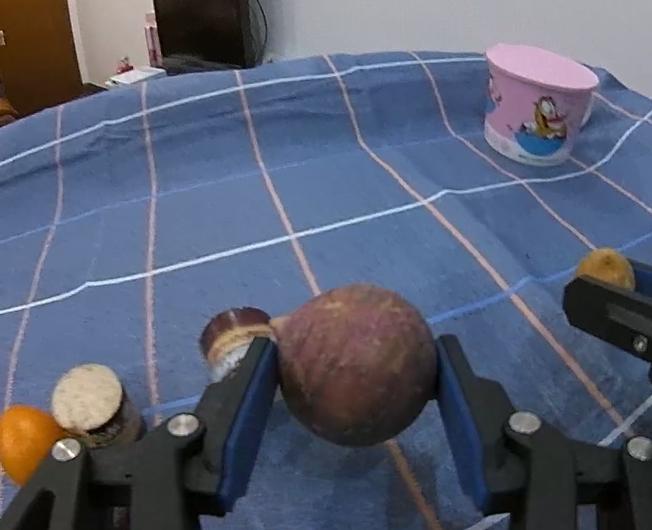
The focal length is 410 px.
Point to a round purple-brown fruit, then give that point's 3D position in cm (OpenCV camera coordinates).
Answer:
[357,365], at (0.8, 2.5, 9.8)

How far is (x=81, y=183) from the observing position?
296mm

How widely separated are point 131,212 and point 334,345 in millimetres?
235

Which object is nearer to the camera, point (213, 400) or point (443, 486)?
point (213, 400)

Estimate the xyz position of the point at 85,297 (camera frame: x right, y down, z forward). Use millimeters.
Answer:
(-142, 21, 212)

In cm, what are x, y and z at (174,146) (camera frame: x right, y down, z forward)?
(-12.8, -9.8, 31.6)

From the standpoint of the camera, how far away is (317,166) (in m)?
0.311

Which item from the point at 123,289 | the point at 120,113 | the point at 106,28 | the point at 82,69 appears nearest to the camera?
the point at 123,289

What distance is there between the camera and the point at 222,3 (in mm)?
1323

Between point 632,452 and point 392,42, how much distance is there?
1.285 metres

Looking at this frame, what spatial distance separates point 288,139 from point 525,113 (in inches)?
7.77

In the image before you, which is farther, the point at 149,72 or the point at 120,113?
the point at 149,72

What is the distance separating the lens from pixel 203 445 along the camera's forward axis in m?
0.075

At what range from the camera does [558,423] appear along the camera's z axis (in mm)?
139

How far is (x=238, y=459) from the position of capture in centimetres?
7.6

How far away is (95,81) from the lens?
3.335 meters

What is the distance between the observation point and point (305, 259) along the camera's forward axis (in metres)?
0.229

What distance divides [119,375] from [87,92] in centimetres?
441.1
